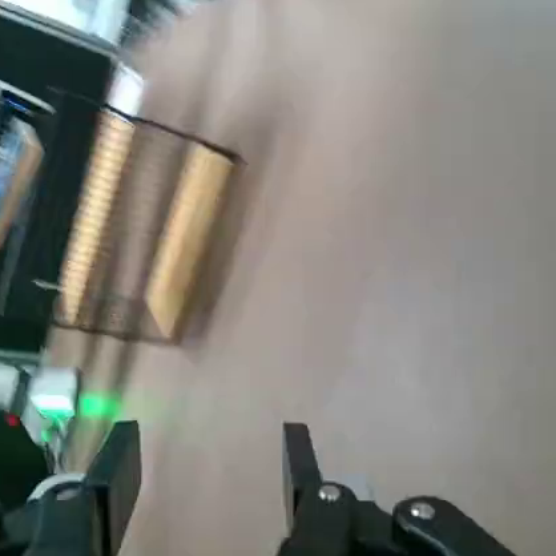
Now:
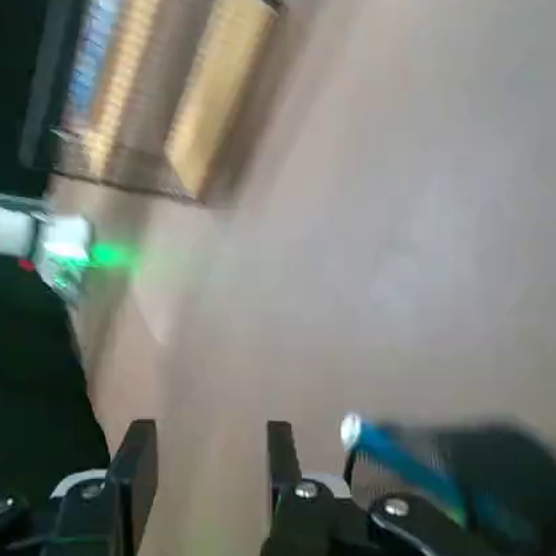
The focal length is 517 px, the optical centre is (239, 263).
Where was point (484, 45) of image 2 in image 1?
[400, 176]
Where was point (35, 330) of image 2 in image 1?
[15, 492]
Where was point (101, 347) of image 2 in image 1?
hidden
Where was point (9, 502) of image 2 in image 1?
on the gripper
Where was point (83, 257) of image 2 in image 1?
[68, 409]
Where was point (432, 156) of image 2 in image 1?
[369, 278]
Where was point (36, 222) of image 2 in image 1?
[23, 376]
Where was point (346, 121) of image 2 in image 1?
[296, 254]
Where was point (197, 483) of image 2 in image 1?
out of view
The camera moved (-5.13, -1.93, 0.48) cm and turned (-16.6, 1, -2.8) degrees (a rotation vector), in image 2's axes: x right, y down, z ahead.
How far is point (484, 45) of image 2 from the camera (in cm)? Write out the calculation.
Match in image 1: (400, 176)
Lens distortion: small
Corrected for the turn = (400, 176) rotated by (16.6, -1, 2.8) degrees = (413, 19)
Disparity in x = 413 − 484 = -71 px
Pixels from centre = 413 − 239 = 174 px
Depth = (focal length × move right − pixels from centre × move ahead) ÷ disparity = (517 × (-5.13) − 174 × 0.48) ÷ (-71) = (-2652.21 − 83.52) ÷ (-71) = -2735.73 ÷ (-71) = 38.5 cm
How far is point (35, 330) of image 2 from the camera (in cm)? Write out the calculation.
Match in image 1: (15, 492)
Lens distortion: small
Corrected for the turn = (15, 492) rotated by (16.6, -1, 2.8) degrees = (15, 320)
Disparity in x = 15 − 35 = -20 px
Pixels from centre = 15 − 239 = -224 px
Depth = (focal length × move right − pixels from centre × move ahead) ÷ disparity = (517 × (-5.13) − (-224) × 0.48) ÷ (-20) = (-2652.21 − (-107.52)) ÷ (-20) = -2544.69 ÷ (-20) = 127.2 cm
